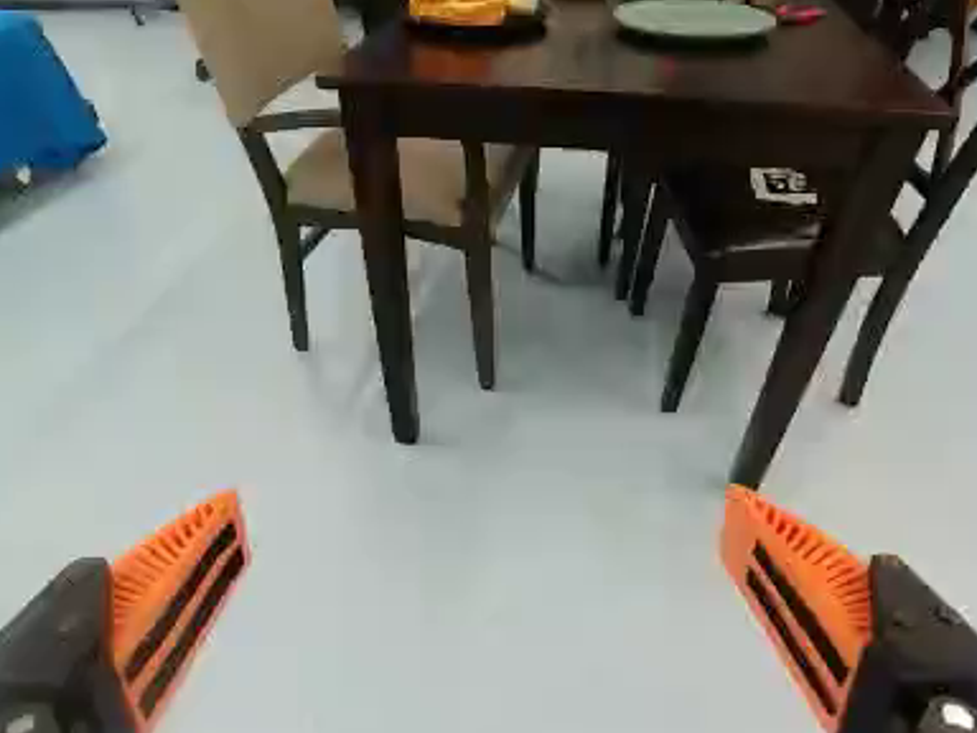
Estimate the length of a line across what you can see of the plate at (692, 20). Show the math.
Physical size ≈ 25.3 cm
Edges: (616, 20), (774, 20)
Size in pixels = 774 − 616 = 158 px
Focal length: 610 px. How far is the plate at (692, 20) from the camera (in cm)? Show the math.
Depth = focal length × physical size ÷ size in pixels = 610 × 25.3 ÷ 158 = 97.7 cm
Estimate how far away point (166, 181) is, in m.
2.191
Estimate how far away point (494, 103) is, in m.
0.778
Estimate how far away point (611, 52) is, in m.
0.875
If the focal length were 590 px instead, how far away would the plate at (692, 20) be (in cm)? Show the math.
Depth = focal length × physical size ÷ size in pixels = 590 × 25.3 ÷ 158 = 94.5 cm
